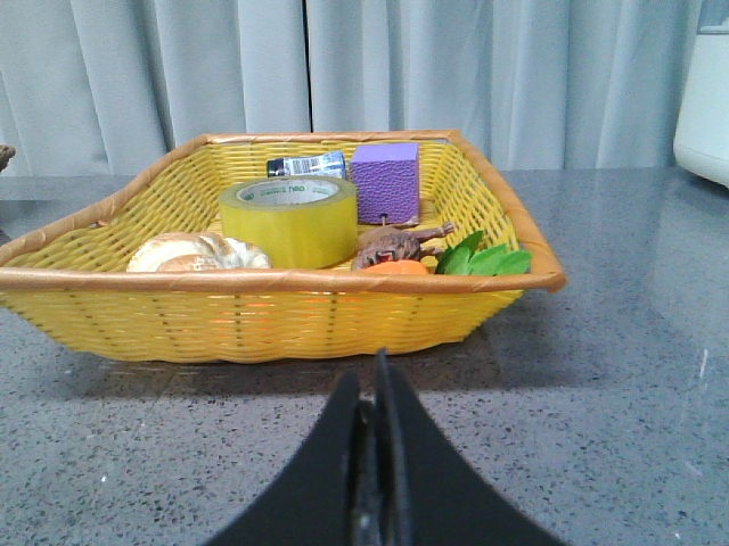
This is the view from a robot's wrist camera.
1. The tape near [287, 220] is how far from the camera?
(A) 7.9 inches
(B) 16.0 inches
(B)
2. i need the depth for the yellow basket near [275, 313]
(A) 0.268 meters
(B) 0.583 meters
(A)
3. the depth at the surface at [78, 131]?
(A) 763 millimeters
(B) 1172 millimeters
(A)
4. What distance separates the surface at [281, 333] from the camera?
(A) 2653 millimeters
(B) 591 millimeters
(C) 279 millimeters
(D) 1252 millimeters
(C)
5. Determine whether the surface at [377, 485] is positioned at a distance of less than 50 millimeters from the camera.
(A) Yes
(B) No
(B)
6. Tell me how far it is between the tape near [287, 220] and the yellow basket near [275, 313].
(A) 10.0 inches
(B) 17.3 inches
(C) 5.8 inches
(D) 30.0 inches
(C)
